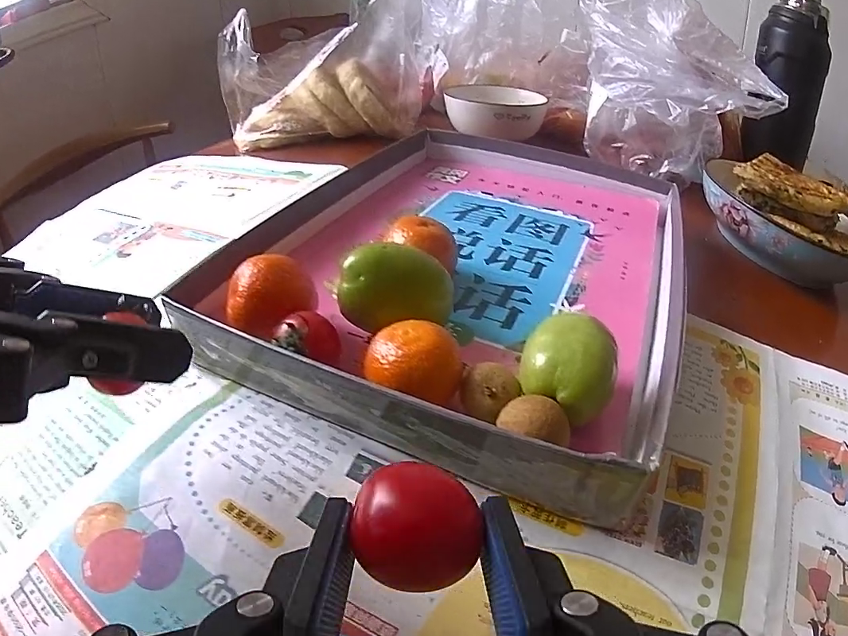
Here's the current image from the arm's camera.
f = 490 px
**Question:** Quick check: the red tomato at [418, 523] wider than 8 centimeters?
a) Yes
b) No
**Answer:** b) No

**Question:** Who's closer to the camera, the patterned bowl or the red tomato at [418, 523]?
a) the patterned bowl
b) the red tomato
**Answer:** b) the red tomato

